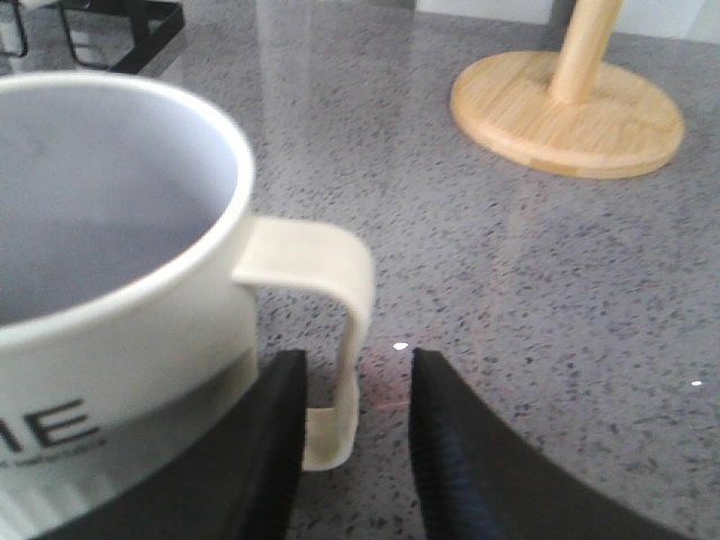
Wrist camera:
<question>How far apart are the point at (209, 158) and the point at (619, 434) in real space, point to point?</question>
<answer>15.3 cm</answer>
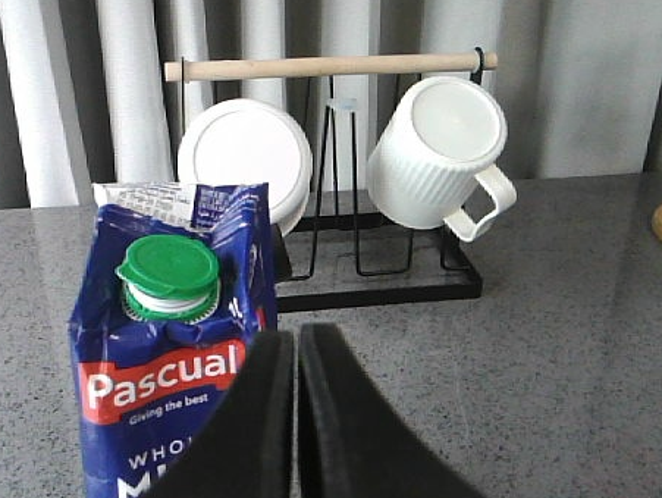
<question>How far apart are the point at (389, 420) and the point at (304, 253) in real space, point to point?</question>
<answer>54.0 cm</answer>
